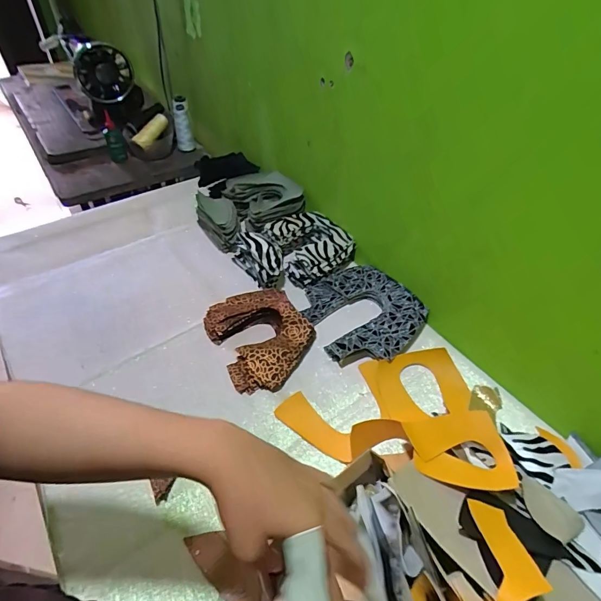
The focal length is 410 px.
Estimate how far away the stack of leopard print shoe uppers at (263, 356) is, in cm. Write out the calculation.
Endpoints: (229, 296), (278, 390)
True size ≈ 16.8 cm
Size in pixels = √((278 − 229)² + (390 − 296)²) = 106 px
Depth = focal length × true size ÷ size in pixels = 410 × 16.8 ÷ 106 = 65.0 cm
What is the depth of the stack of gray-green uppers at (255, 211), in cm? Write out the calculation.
Endpoints: (202, 228), (291, 179)
True size ≈ 21.5 cm
Size in pixels = √((291 − 202)² + (228 − 179)²) = 102 px
Depth = focal length × true size ÷ size in pixels = 410 × 21.5 ÷ 102 = 86.4 cm
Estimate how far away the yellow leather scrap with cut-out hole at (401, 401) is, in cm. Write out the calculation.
Endpoints: (359, 366), (494, 426)
True size ≈ 20.7 cm
Size in pixels = √((494 − 359)² + (426 − 366)²) = 148 px
Depth = focal length × true size ÷ size in pixels = 410 × 20.7 ÷ 148 = 57.3 cm
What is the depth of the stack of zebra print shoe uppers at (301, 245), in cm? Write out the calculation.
Endpoints: (241, 268), (351, 236)
True size ≈ 21.7 cm
Size in pixels = √((351 − 241)² + (268 − 236)²) = 115 px
Depth = focal length × true size ÷ size in pixels = 410 × 21.7 ÷ 115 = 77.4 cm
